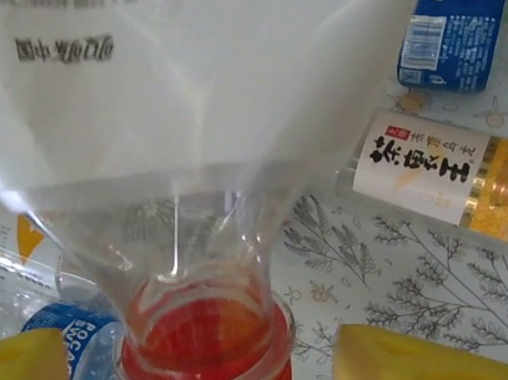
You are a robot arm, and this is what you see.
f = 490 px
Q: To get the blue-labelled bottle seen at (471, 34) out of the picture by the longest sideways route, do I slide it right or left?
A: left
Q: After flipping this image so top swaps with bottom, is the blue-labelled bottle seen at (471, 34) on the left or right?
A: right
